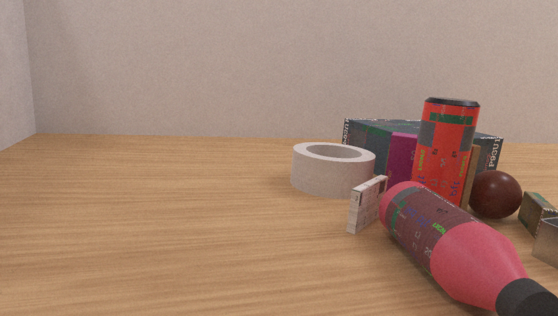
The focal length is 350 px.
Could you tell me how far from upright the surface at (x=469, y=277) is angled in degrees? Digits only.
9
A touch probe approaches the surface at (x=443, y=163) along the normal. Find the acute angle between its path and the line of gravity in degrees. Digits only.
90
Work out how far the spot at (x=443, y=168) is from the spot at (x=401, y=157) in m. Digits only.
0.09
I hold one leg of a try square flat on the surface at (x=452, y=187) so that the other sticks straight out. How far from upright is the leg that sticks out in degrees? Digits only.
90
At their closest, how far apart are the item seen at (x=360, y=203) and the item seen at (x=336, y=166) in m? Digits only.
0.04
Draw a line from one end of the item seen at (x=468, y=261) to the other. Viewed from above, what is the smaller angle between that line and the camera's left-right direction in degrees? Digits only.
82
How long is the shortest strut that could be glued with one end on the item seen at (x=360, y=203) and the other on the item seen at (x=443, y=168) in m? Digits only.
0.03
